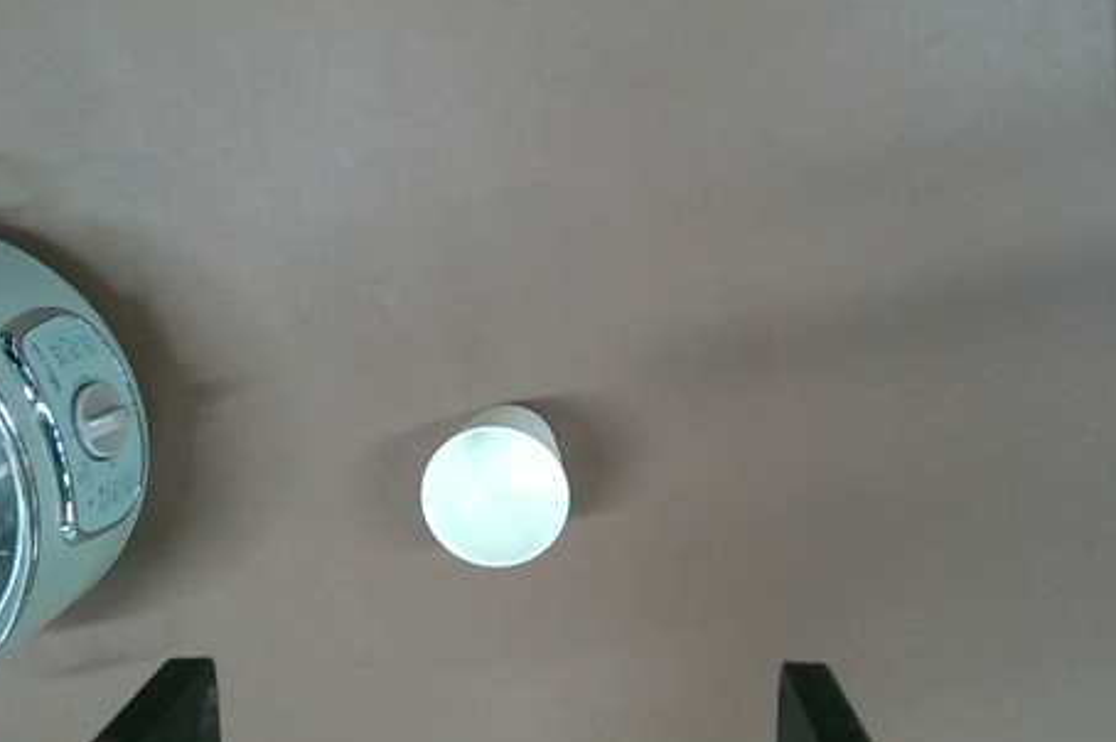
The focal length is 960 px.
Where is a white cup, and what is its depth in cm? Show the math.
Location: (492, 490)
Edges: (446, 546), (553, 438)
Apparent size = sqrt((553 - 446)**2 + (546 - 438)**2) = 152 px
Real size ~ 8.0 cm
Depth = focal length * real size / apparent size = 960 * 8.0 / 152 = 50.5 cm
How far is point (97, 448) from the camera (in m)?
0.48
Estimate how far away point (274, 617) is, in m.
0.60
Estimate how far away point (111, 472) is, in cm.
49.8
